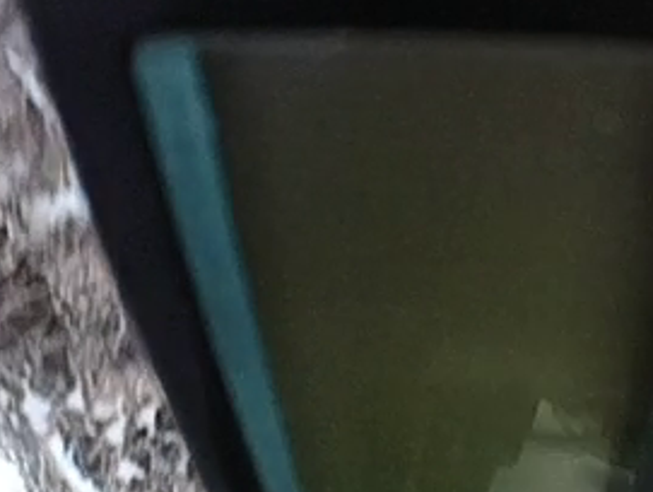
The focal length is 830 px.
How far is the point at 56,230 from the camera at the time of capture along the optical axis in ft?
0.71

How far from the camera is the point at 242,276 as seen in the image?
0.140ft

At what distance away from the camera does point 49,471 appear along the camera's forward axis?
0.699 feet

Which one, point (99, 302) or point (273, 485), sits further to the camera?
point (99, 302)

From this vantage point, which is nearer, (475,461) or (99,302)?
(475,461)

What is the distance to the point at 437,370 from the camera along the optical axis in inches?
1.74

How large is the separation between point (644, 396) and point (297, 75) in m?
0.03

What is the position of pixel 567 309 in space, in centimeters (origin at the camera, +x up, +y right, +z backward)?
(-0.3, 1.2, -4.0)

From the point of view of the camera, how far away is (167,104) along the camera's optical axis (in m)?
0.04

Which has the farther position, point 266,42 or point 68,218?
point 68,218

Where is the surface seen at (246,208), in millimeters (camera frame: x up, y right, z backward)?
(2, -4, -40)

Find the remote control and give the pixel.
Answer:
(466, 249)

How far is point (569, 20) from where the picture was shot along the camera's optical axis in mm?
31

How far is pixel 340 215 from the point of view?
39mm

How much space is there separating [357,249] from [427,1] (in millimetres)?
13

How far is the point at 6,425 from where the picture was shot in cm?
21.3
